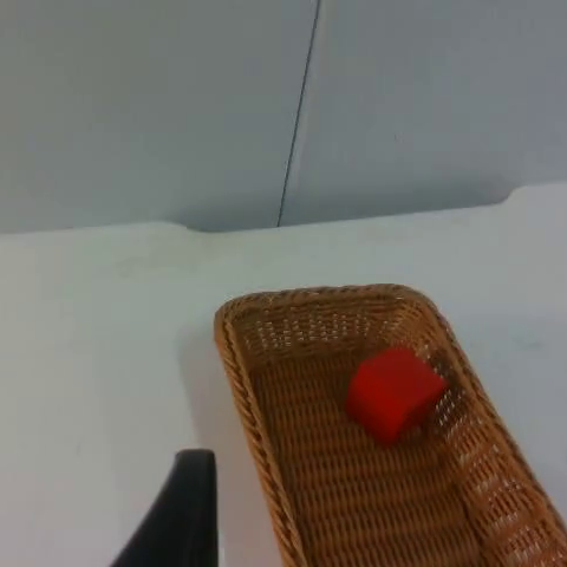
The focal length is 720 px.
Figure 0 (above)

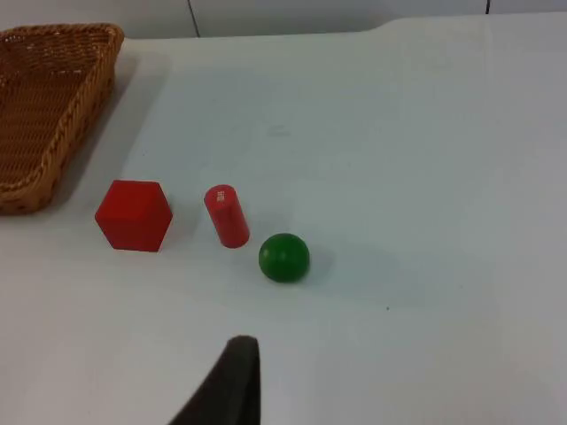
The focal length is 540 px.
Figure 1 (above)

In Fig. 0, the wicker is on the right.
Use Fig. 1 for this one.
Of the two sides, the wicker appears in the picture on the left.
